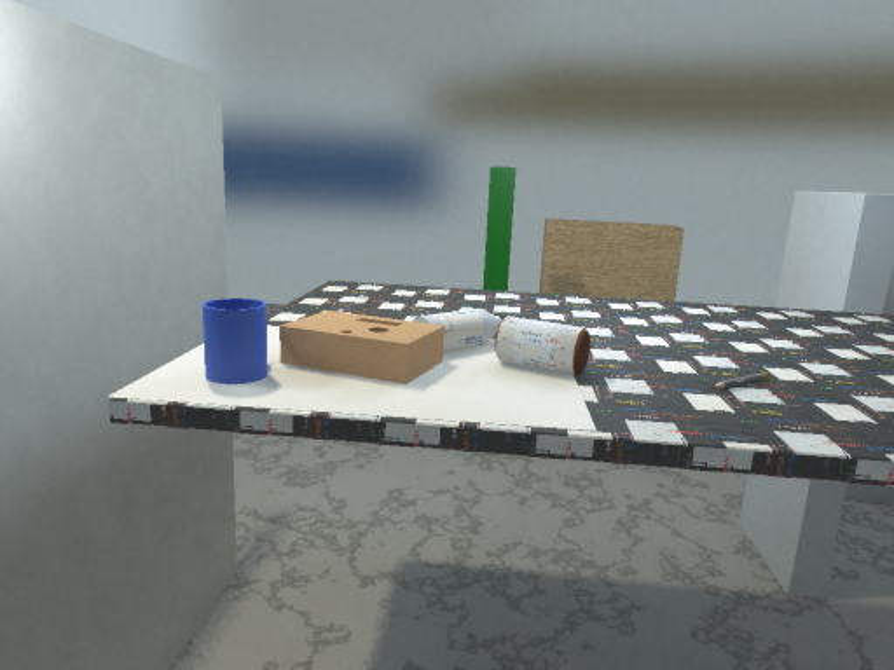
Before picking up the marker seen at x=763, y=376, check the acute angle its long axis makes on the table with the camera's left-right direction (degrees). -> 33
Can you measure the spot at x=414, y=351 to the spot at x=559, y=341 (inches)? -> 7.8
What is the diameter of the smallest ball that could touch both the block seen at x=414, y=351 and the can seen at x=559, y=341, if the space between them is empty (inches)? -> 2.9
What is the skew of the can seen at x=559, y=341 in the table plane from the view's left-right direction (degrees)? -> 29
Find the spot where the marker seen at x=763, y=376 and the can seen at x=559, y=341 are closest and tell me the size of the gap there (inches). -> 6.6
